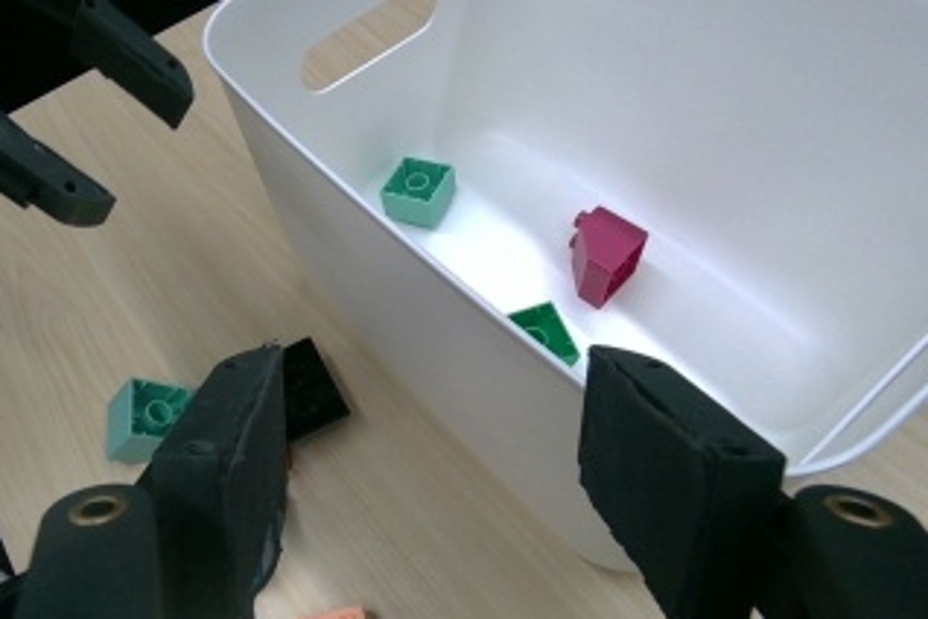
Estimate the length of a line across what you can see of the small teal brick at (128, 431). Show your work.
Real span ≈ 4.2 cm
Edge pixels: (110, 458), (162, 384)
Apparent span = √((162 - 110)² + (458 - 384)²) = 90 px
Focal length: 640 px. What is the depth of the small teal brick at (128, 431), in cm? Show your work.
Depth = focal length × real span / apparent span = 640 × 4.2 / 90 = 29.9 cm
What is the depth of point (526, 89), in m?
0.355
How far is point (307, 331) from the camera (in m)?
0.343
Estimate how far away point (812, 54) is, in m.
0.235
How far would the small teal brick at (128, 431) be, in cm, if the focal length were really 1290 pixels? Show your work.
Depth = focal length × real span / apparent span = 1290 × 4.2 / 90 = 60.2 cm
